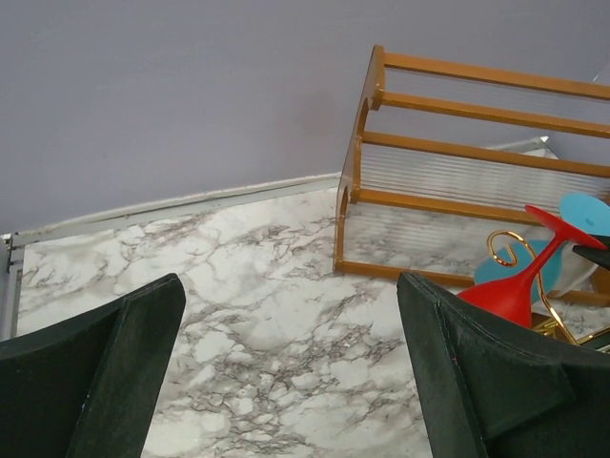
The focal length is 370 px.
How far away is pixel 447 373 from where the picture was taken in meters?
0.099

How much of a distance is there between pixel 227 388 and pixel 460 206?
0.421 m

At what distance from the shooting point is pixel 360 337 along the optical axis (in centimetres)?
58.1

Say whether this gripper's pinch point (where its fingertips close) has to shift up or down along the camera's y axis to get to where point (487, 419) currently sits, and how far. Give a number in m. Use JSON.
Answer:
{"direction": "down", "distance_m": 0.020}

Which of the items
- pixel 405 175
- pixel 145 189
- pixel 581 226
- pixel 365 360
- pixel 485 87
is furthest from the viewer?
pixel 145 189

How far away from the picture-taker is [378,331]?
58.9 cm

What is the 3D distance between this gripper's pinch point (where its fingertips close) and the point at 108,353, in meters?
0.072

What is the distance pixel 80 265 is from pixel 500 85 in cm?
68.6

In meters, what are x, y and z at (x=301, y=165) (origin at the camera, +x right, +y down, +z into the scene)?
(-0.013, -0.134, 0.735)

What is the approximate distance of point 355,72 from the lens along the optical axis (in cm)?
59.7

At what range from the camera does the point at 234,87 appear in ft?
1.819

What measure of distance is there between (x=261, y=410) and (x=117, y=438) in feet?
1.488

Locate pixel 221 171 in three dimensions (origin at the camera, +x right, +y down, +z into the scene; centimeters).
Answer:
(-15.9, -11.5, 68.3)

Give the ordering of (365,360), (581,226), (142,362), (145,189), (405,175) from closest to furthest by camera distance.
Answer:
(142,362) → (581,226) → (365,360) → (405,175) → (145,189)

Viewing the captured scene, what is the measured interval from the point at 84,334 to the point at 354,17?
558mm

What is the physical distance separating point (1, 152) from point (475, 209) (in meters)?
0.681

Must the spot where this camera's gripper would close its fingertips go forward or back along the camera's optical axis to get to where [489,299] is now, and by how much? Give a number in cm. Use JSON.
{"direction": "forward", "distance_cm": 17.2}

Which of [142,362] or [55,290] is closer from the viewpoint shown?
[142,362]

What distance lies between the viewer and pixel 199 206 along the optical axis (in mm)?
693

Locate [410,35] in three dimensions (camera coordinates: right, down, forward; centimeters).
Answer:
(15.7, -30.6, 57.2)

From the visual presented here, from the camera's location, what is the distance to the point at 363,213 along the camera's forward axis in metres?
0.718

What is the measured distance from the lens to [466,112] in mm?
444

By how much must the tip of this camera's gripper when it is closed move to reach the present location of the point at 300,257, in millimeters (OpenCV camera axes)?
(-6, 22, 502)

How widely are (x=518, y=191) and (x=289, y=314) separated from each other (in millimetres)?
514

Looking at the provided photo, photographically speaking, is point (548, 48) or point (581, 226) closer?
point (581, 226)

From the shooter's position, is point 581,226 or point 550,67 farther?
point 550,67

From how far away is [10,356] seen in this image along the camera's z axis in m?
0.069
